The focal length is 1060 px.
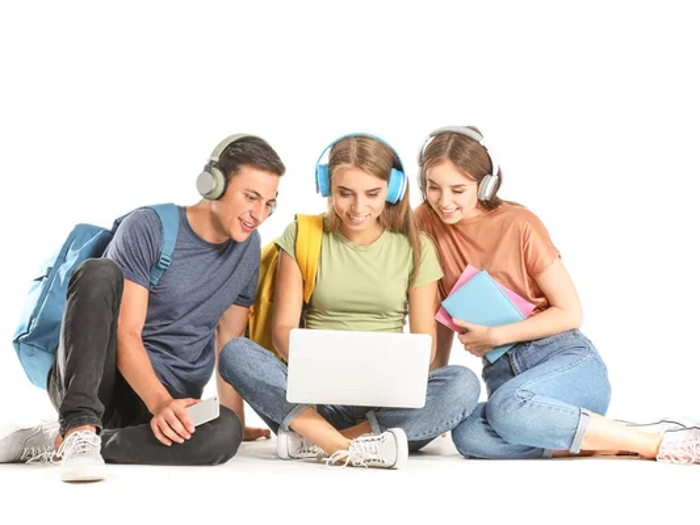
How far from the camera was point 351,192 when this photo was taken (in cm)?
343

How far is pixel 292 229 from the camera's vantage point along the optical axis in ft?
11.8

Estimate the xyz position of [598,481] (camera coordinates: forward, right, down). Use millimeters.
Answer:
(2909, 680, 599)

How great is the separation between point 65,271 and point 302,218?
818 mm

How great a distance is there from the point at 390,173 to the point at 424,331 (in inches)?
21.0

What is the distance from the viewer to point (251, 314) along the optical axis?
12.1ft

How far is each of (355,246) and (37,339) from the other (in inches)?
42.3

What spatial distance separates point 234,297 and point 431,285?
655mm

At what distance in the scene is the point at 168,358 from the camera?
340cm

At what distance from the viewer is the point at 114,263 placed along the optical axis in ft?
9.85

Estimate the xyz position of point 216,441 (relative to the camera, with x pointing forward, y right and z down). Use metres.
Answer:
(3.08, -0.39, 0.52)

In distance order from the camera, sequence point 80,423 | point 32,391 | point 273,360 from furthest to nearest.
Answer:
point 32,391
point 273,360
point 80,423

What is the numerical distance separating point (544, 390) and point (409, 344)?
0.63m

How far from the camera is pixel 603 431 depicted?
3364mm

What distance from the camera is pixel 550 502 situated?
261cm

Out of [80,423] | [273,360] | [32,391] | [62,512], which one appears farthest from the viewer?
[32,391]

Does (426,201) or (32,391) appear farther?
(32,391)

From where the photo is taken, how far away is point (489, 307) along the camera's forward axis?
3.57m

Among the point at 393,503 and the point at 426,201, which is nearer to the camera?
the point at 393,503

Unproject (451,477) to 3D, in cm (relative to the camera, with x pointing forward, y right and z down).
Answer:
(295, 28, 60)

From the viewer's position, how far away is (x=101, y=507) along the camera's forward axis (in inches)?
94.6

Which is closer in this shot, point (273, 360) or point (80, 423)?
point (80, 423)

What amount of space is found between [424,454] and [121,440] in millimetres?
1047
